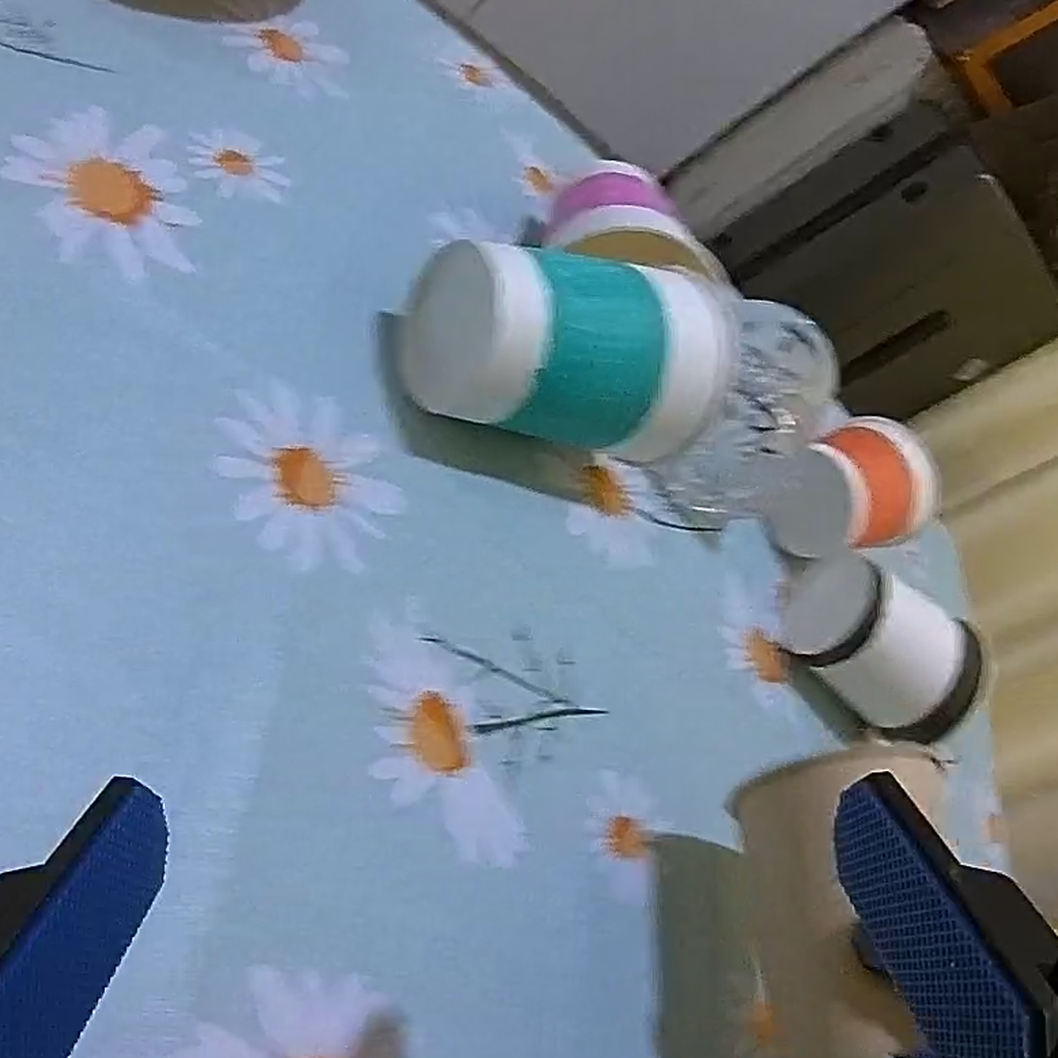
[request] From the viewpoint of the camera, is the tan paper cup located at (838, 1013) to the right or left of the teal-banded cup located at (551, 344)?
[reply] right
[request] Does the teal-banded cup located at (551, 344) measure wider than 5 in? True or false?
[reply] false
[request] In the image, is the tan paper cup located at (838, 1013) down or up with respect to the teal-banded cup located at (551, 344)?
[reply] down
